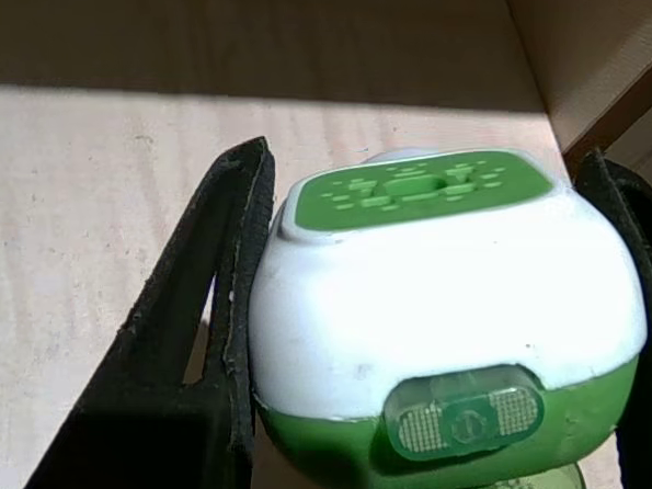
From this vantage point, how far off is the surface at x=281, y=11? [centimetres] In this image, the depth of the surface at x=281, y=11 is roughly 25.5 centimeters.
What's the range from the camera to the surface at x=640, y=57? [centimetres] The image puts the surface at x=640, y=57 at a depth of 21.8 centimeters.
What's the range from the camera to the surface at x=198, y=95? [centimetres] Relative to the camera, the surface at x=198, y=95 sits at a depth of 23.0 centimeters.
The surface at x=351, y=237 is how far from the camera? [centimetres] The depth at the surface at x=351, y=237 is 7.8 centimeters.
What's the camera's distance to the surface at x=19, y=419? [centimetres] From the look of it, the surface at x=19, y=419 is 17.5 centimeters from the camera.
